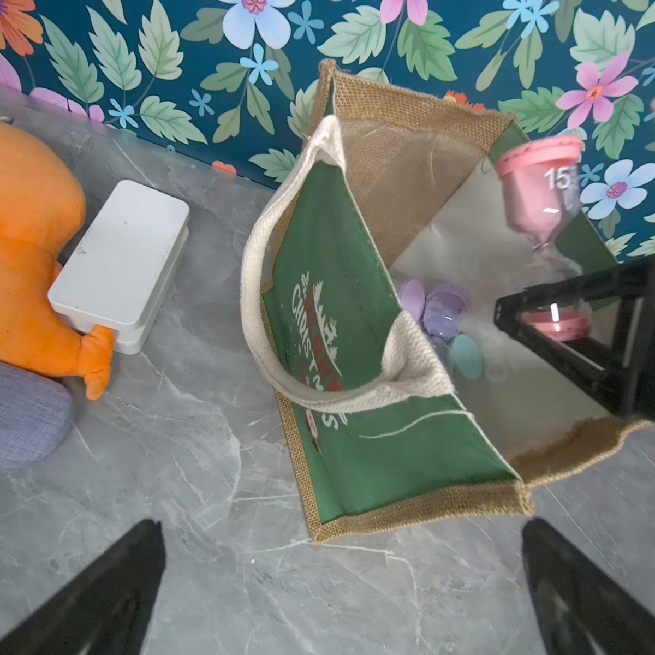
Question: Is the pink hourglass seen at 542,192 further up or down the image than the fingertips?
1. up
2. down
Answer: 1. up

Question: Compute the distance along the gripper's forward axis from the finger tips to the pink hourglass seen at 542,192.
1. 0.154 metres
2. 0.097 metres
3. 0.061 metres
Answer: 1. 0.154 metres

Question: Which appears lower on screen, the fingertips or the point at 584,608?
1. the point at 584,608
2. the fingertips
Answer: 1. the point at 584,608

